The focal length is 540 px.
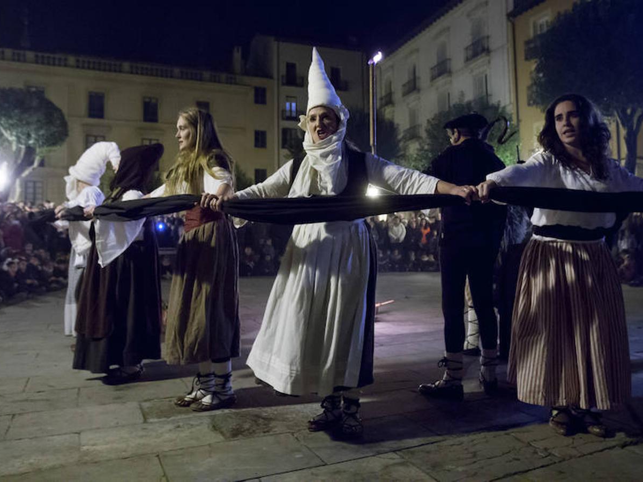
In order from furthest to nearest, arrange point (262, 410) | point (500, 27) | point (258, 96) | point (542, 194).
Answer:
point (258, 96) → point (500, 27) → point (262, 410) → point (542, 194)

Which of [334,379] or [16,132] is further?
[16,132]

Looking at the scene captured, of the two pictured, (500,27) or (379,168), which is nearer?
(379,168)

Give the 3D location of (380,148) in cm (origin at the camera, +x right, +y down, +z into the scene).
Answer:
(357, -561, 3254)

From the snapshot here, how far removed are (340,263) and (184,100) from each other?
3445 cm

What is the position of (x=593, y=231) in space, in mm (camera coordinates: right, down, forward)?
(1539, -56, 2979)

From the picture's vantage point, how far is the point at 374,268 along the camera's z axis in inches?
123

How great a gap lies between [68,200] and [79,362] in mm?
1706

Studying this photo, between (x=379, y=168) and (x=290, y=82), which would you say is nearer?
(x=379, y=168)

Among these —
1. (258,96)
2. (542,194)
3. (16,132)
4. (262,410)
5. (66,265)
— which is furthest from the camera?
(258,96)

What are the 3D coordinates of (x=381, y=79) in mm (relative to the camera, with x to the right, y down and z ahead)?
(4470, -11949, 39660)

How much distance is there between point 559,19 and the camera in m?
20.1

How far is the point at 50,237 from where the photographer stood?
11.9 m

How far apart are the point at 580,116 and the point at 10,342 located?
5.91 meters

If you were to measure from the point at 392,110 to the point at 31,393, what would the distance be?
36.0 m

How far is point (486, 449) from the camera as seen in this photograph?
2.68 meters

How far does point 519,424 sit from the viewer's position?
10.1 ft

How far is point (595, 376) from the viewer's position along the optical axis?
2815 millimetres

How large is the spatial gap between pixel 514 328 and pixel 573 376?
402 millimetres

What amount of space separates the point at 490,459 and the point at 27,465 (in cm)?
220

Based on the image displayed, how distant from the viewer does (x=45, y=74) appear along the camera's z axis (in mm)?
32007

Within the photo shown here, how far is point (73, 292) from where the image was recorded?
538cm

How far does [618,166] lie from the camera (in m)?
3.10
